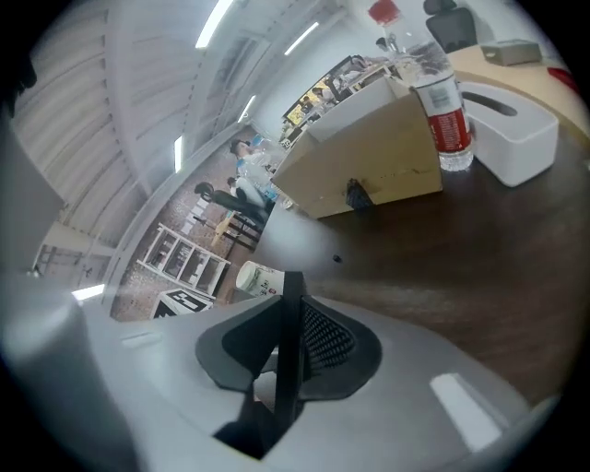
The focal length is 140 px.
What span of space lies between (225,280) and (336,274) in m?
3.329

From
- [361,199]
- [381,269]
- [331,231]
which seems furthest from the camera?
[331,231]

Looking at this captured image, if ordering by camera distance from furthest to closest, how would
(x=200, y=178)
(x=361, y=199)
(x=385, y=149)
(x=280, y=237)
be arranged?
1. (x=200, y=178)
2. (x=280, y=237)
3. (x=361, y=199)
4. (x=385, y=149)

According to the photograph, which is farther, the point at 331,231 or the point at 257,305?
the point at 331,231

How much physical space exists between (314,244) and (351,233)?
78mm

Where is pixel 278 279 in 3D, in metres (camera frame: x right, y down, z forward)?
(-0.027, 0.085, 0.237)

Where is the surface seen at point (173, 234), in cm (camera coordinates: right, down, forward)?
(-280.7, 7.0, 264.7)

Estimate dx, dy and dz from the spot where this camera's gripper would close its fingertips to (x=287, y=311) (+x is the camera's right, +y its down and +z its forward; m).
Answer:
(0.001, 0.012, -0.002)

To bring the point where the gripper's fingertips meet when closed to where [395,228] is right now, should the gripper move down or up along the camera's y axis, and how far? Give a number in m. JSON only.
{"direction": "up", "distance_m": 0.058}

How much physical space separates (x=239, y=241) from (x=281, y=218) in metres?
2.317

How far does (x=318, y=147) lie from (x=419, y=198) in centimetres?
15.4

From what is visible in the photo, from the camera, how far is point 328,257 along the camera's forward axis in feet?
0.745

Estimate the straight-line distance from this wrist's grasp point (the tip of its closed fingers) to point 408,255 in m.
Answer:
0.145

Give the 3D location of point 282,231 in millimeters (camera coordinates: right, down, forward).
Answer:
(-33, 1, 397)

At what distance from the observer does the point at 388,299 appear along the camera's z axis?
12.8 cm

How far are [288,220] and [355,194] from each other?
24.4 cm

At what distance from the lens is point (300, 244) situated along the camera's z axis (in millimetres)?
302

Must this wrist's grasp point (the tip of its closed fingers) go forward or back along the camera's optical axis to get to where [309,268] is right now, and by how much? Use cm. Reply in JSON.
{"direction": "forward", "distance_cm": 13.9}

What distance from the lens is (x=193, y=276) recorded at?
2670mm

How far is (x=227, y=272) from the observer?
306.8 cm

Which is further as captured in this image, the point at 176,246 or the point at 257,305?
the point at 176,246

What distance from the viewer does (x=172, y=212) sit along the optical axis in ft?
9.210

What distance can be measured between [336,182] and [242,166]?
0.984 ft

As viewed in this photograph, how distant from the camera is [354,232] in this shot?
212mm

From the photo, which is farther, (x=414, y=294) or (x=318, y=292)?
(x=318, y=292)

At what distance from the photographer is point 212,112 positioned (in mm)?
2538

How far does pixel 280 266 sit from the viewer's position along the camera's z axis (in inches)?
12.38
